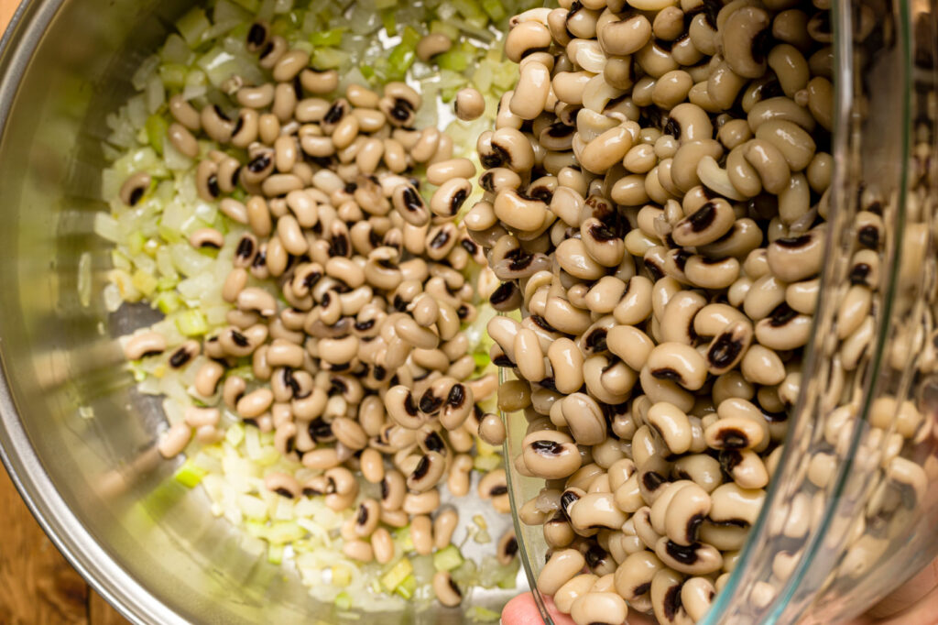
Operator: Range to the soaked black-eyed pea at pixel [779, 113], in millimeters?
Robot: About 205 mm.
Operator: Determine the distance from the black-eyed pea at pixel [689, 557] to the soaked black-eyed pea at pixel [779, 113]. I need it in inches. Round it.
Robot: Close to 3 in.
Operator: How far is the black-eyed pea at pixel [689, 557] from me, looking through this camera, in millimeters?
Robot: 203 mm from the camera.
